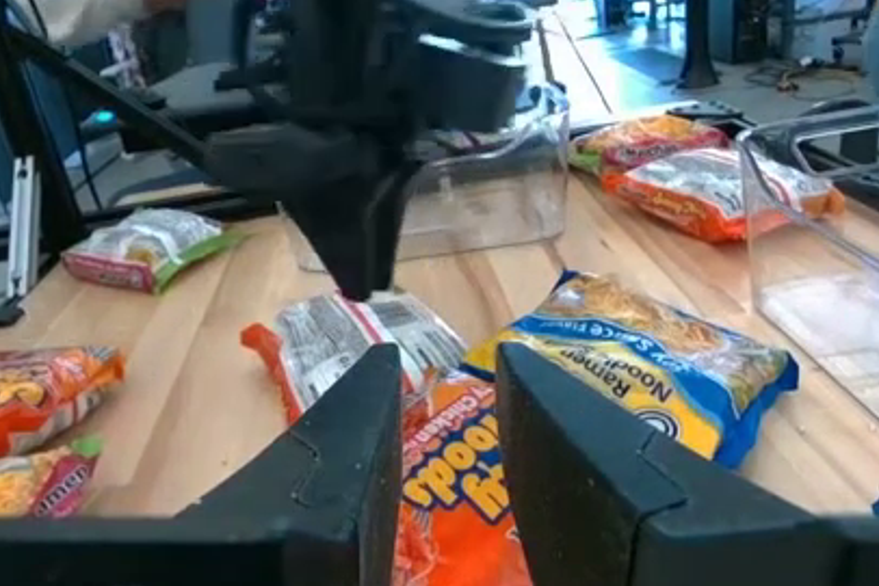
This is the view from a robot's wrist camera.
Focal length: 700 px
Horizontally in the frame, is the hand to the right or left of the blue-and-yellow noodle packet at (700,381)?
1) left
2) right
1) left
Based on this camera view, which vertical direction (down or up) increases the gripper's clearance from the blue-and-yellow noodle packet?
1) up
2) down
1) up
